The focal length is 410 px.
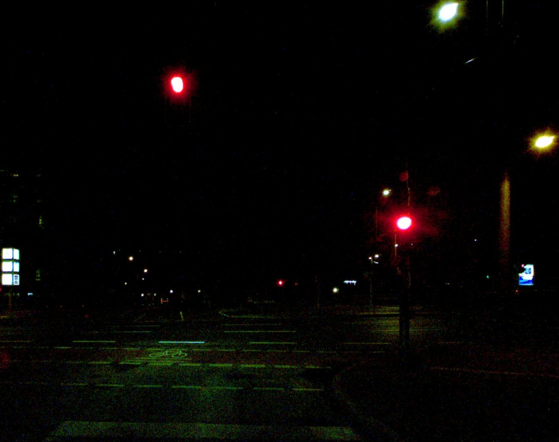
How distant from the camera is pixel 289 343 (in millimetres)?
12858

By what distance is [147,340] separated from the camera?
508 inches

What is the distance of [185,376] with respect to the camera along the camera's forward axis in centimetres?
728

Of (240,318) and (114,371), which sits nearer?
(114,371)

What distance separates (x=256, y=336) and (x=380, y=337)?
431cm

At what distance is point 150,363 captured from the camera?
8.46 m

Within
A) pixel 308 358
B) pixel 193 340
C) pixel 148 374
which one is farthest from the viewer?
pixel 193 340

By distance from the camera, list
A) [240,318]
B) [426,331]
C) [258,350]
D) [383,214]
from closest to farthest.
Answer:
[258,350] → [426,331] → [240,318] → [383,214]

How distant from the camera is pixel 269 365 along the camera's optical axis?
28.9ft

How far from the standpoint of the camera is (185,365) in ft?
27.4

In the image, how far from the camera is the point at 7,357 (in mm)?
8679

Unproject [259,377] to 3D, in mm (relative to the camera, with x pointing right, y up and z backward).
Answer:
(-346, -2876, -7467)

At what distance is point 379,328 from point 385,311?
28.3ft

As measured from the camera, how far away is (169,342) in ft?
41.1

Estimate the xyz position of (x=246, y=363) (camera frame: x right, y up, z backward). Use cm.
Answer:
(-71, -312, -884)

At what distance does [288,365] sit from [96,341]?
7201mm

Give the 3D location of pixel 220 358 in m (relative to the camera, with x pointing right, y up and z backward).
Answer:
(-1.38, -3.21, -9.36)

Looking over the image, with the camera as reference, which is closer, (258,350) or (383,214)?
(258,350)

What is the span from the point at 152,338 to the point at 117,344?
1679mm

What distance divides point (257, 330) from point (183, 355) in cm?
744

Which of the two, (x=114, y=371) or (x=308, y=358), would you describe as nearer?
(x=114, y=371)

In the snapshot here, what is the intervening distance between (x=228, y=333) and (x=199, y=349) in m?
4.78

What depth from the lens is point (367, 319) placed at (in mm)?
21703
